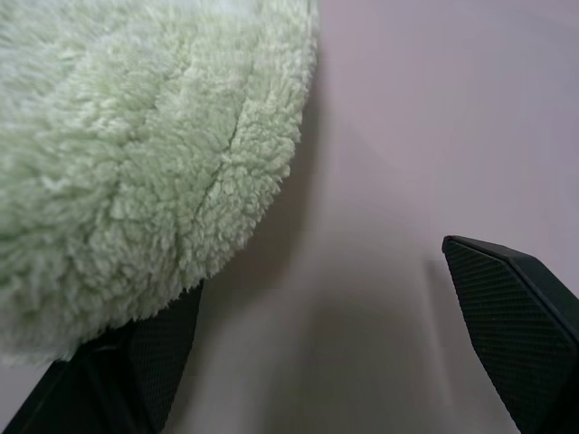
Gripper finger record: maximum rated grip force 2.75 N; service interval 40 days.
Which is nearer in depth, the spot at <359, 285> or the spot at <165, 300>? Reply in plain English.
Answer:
The spot at <165, 300>, by the look of it.
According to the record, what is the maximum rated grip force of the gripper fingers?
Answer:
2.75 N
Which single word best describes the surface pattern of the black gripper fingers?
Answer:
Ribbed
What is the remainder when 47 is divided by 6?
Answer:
The remainder when 47 is divided by 6 is 5.
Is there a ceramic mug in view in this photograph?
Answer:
No, there is not.
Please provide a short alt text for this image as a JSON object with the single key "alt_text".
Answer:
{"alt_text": "A fluffy pale green cloth on a plain light surface, with two black gripper fingers at the lower edge."}
